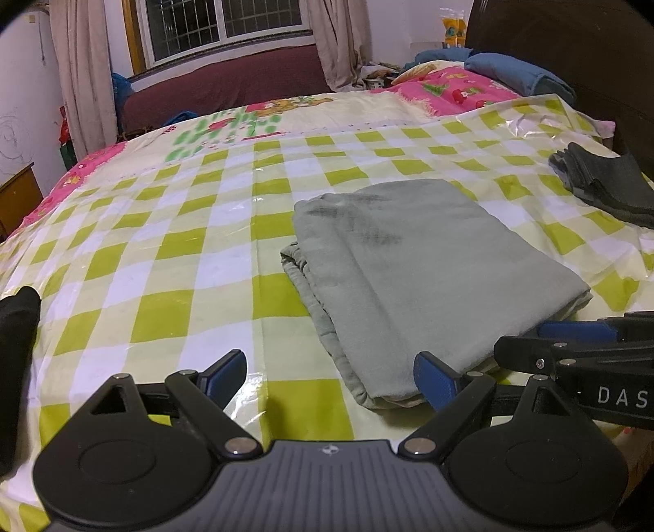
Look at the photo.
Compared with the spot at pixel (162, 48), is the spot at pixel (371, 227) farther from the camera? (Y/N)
N
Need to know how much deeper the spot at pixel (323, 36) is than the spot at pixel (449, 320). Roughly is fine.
about 138 centimeters
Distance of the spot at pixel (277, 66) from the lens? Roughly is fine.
about 168 centimeters
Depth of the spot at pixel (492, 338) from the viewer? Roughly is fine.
about 16 centimeters
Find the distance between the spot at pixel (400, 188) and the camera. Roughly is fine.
about 31 centimeters
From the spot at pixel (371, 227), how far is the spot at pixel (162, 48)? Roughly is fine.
about 270 centimeters
